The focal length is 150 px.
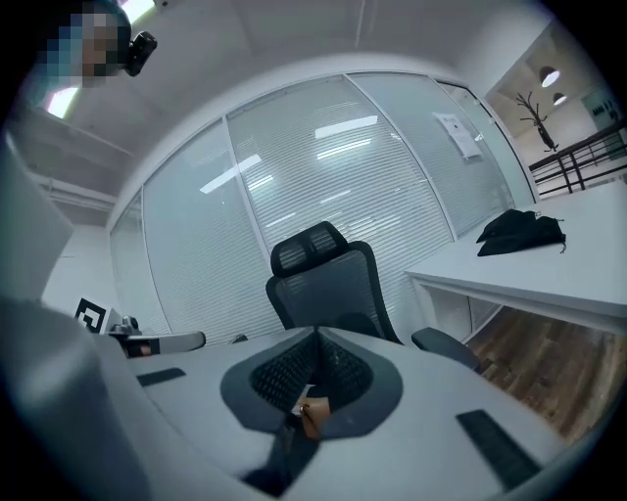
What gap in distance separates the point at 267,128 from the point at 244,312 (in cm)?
123.3

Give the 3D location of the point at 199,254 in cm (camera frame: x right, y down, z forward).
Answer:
(-77.3, 0.9, 83.7)

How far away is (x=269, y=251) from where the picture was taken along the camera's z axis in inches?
31.43

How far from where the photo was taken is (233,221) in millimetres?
821

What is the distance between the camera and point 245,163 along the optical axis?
825mm

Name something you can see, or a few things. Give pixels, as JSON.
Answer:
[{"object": "dark strap", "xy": [284, 455]}]

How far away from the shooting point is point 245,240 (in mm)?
813

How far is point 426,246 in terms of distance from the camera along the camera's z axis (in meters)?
0.733

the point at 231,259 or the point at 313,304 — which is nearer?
the point at 313,304

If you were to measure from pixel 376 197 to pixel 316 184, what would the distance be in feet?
1.127

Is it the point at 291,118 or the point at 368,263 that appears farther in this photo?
the point at 291,118

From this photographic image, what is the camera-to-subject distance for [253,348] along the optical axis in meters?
0.070

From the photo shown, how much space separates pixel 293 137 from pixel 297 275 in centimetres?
86.6

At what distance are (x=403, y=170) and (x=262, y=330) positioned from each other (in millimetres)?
1287

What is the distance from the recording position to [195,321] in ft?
2.738

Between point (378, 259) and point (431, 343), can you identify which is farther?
point (378, 259)

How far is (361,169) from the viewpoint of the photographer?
2.540 feet

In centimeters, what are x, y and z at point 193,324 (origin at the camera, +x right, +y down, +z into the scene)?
(-89.0, 51.8, 83.6)
